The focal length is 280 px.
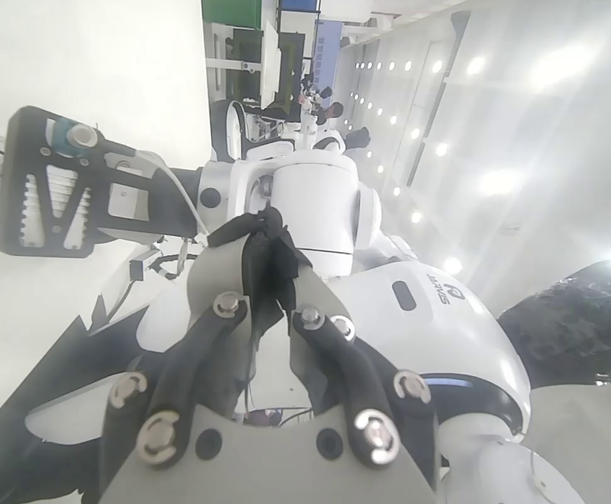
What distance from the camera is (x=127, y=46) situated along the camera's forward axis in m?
0.394

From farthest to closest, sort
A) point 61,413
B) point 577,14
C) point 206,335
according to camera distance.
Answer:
point 577,14, point 61,413, point 206,335

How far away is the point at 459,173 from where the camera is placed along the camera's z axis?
5465 millimetres

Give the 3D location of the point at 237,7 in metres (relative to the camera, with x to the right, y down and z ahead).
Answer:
(-0.559, -1.958, 2.134)

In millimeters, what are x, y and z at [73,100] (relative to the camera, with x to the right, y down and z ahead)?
(-284, -184, 306)

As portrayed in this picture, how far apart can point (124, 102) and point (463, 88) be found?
6.290 m

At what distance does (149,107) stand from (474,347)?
0.662 m

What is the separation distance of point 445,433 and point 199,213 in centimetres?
43.3

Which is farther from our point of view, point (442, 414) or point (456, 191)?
point (456, 191)

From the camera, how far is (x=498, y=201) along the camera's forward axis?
16.315 feet

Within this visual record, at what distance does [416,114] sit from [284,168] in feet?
22.566

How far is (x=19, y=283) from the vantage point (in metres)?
0.264

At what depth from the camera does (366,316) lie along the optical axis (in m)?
0.473

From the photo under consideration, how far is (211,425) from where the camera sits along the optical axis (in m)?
0.063

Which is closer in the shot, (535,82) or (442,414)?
(442,414)

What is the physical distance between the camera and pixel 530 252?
15.332ft

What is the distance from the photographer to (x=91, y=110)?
337 millimetres

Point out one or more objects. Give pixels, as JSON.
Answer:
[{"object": "dark wad", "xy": [267, 270]}]
